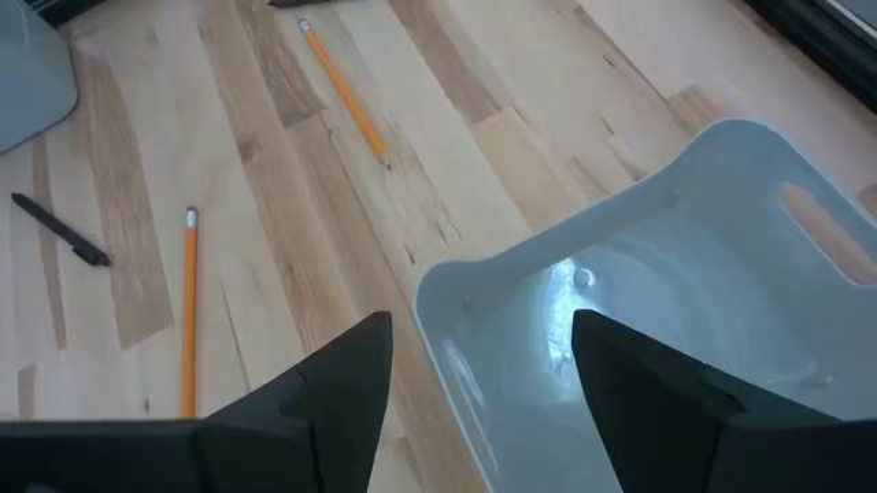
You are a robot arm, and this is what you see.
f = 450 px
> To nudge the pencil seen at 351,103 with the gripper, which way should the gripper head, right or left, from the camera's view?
Left.
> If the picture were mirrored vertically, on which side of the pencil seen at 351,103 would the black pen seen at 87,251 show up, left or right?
Left.
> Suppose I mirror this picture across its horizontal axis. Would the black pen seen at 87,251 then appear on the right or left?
Left.
